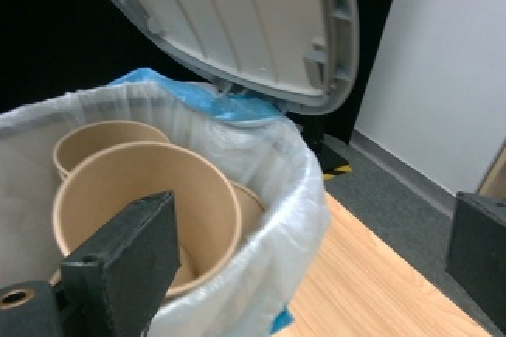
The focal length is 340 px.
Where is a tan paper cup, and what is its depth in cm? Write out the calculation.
Location: (101, 135)
Opposite edges: (53, 160), (149, 125)
Size in the image = sqrt((149 - 53)^2 + (160 - 125)^2) = 102 px
Real size: about 7.0 cm
Depth = focal length * real size / size in the image = 340 * 7.0 / 102 = 23.3 cm
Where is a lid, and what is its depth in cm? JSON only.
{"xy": [270, 47], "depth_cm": 20.0}
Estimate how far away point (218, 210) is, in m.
0.171
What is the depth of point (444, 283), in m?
1.213
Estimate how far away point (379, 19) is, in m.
1.328
